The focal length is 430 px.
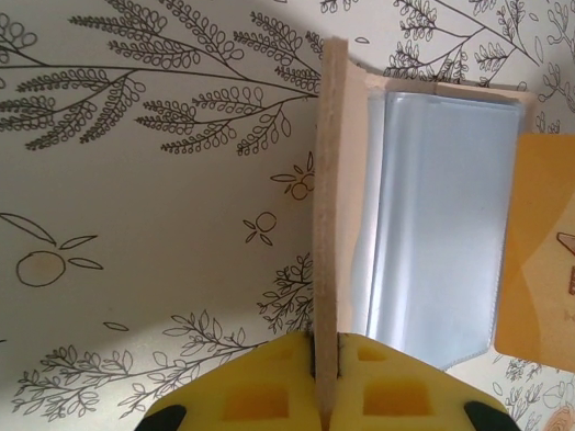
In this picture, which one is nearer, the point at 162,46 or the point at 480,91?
the point at 162,46

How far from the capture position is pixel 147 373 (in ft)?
0.360

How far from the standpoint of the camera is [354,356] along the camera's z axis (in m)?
0.078

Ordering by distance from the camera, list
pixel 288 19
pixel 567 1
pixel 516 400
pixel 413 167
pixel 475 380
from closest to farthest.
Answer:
pixel 288 19
pixel 413 167
pixel 567 1
pixel 475 380
pixel 516 400

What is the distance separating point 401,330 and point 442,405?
0.084 m

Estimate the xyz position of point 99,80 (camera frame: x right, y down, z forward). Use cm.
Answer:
(-3.9, -2.8, 8.9)

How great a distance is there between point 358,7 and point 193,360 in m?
0.105

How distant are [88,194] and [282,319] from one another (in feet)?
0.208

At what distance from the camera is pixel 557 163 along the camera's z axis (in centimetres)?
14.2

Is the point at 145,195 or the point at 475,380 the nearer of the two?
the point at 145,195

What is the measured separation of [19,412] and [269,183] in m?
0.075

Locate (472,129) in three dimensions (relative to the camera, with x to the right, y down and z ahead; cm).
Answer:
(6.2, -2.9, 13.9)

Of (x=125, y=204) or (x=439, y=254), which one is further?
(x=439, y=254)

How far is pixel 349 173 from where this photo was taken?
0.120 metres

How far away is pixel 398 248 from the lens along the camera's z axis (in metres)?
0.136

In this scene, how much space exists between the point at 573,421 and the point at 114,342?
29.0 cm

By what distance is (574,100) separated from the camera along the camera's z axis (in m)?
0.182

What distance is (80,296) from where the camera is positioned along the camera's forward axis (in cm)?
9.8

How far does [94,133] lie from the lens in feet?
0.299

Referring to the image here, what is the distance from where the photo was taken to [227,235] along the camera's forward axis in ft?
0.366

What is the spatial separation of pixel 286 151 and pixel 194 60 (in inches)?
1.29

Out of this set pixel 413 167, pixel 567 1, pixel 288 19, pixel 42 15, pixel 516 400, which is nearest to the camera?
pixel 42 15

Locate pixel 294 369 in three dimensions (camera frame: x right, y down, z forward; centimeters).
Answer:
(0.1, 2.6, 7.4)
